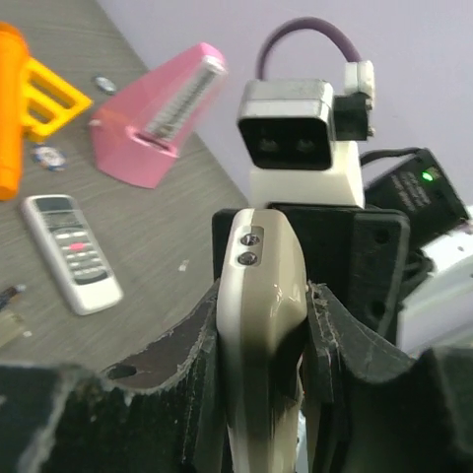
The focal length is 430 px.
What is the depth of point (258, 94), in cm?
19.3
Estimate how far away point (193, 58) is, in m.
0.510
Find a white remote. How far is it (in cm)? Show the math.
Pixel: (57, 224)
Edges: (43, 195), (102, 310)
Size in pixels = √((102 - 43)² + (310 - 195)²) = 129 px
Real size ≈ 13.5 cm
Distance = focal length × real size / size in pixels = 430 × 13.5 / 129 = 45.0 cm
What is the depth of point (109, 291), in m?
0.441
